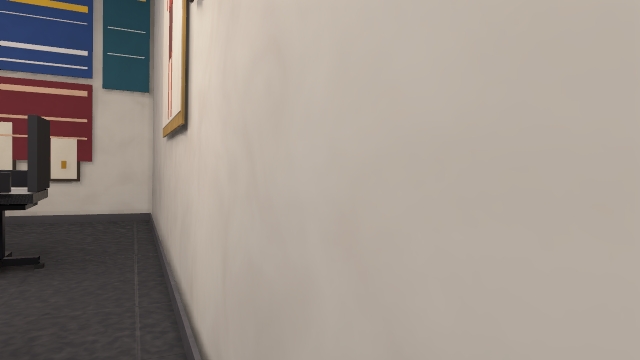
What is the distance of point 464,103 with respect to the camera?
0.304 metres

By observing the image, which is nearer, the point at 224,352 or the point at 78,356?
the point at 224,352

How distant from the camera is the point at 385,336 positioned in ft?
1.299

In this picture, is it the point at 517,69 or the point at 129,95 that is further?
the point at 129,95

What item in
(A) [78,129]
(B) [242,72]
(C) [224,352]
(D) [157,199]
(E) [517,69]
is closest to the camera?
(E) [517,69]

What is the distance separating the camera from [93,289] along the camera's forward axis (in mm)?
2283

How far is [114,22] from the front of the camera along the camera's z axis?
472.1 cm

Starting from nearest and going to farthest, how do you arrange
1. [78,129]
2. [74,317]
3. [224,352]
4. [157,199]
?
[224,352], [74,317], [157,199], [78,129]

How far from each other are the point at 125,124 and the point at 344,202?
5012 millimetres

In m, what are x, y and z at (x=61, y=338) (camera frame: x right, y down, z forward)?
(-1.049, 0.643, 1.652)

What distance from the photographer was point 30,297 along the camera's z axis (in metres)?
2.125

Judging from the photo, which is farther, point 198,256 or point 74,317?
point 74,317

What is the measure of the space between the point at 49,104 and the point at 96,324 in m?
3.660

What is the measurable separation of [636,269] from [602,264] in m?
0.016

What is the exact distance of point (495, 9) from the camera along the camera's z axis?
27.9 centimetres

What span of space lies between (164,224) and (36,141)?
3.292 feet

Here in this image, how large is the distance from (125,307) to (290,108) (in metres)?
1.815

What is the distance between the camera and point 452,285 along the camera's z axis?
31.4cm

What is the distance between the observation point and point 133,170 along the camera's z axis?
16.103 feet

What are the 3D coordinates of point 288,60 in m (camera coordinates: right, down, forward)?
(-0.050, -0.191, 0.651)

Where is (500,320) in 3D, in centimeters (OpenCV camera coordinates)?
(12.1, 9.4, 27.3)

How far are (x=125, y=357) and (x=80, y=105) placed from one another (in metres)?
3.988

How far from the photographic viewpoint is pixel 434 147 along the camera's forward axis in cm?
33.4
